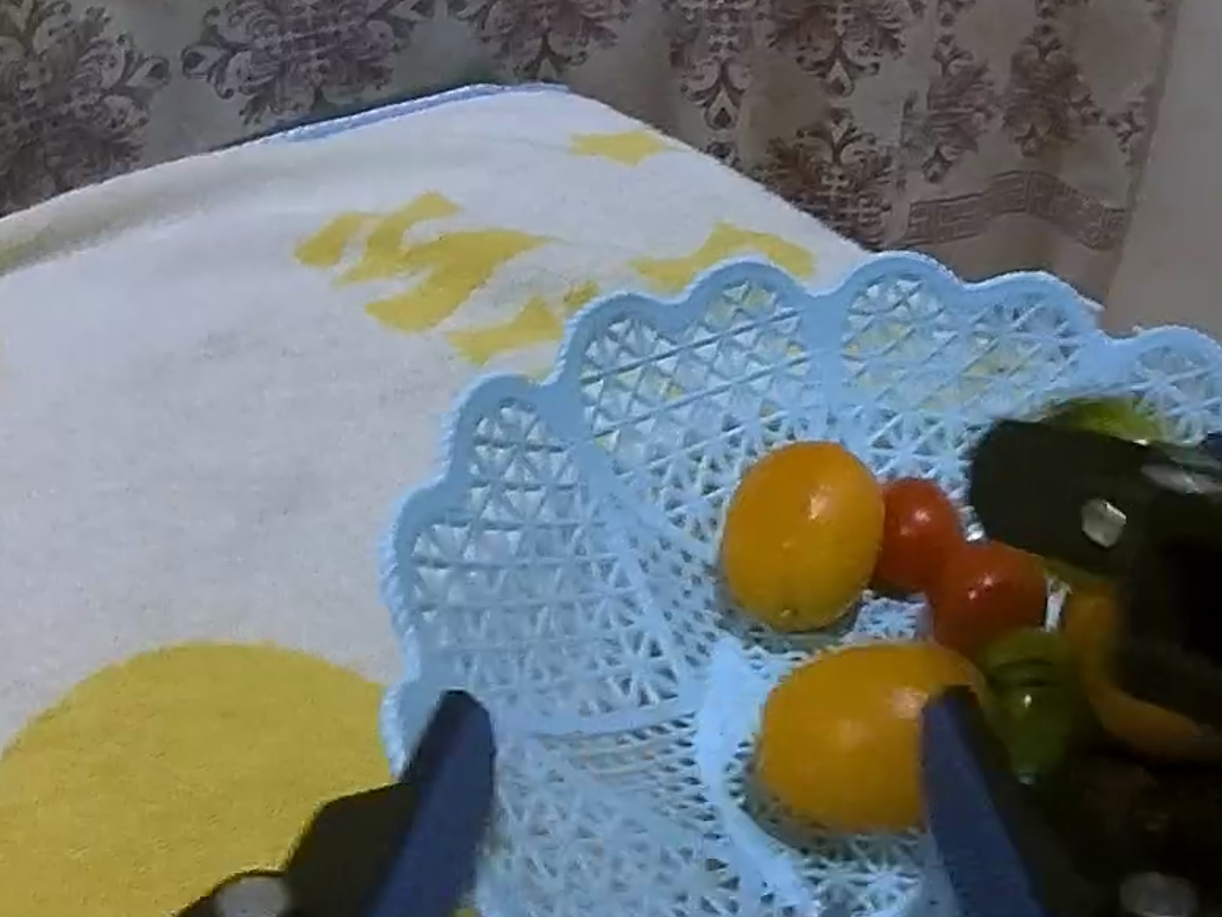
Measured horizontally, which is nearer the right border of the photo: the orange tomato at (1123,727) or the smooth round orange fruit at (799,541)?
the orange tomato

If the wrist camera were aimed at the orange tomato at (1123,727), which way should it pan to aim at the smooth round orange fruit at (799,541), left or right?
left

